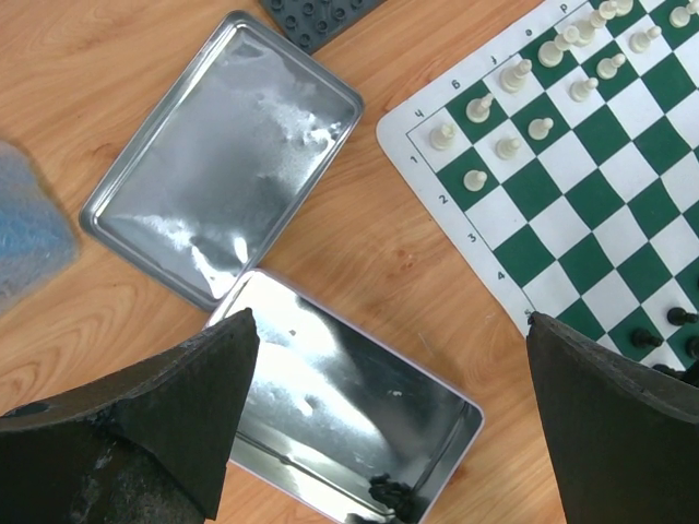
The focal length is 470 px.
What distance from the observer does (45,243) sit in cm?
32.1

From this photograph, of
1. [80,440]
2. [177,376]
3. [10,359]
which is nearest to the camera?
[80,440]

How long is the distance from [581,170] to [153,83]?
0.330 metres

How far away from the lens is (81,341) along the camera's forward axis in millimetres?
355

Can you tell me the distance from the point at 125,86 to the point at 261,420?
26.2 centimetres

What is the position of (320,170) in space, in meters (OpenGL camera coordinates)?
(-0.020, 0.067, -0.354)

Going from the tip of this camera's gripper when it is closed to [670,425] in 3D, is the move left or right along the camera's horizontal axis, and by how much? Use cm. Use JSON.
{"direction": "right", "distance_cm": 3.6}

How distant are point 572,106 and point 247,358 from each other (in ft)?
1.101

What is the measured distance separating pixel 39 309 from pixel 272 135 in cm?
20.6

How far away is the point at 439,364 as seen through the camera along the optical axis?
358 mm

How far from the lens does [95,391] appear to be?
9.0 cm

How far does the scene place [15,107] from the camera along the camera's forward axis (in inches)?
13.92

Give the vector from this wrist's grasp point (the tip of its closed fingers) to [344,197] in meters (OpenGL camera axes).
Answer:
(-0.016, 0.068, -0.209)

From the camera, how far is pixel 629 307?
359 mm

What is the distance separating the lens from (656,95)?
36.0 centimetres

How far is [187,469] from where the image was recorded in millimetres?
103

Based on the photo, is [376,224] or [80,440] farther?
[376,224]

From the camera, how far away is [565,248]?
358mm

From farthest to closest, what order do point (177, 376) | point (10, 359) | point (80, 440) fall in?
point (10, 359)
point (177, 376)
point (80, 440)

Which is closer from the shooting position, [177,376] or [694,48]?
[177,376]

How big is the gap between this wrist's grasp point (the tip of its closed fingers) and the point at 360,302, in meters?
0.209

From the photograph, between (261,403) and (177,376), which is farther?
(261,403)

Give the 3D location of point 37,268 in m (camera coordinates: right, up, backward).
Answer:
(-0.199, -0.004, -0.322)

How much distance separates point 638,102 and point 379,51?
0.212 metres

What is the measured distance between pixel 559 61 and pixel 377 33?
0.472ft

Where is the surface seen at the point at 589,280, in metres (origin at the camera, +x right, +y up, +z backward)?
(0.191, -0.014, -0.359)

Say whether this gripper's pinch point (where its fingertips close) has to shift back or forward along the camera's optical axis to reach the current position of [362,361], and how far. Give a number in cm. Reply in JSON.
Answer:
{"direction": "forward", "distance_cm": 20.7}
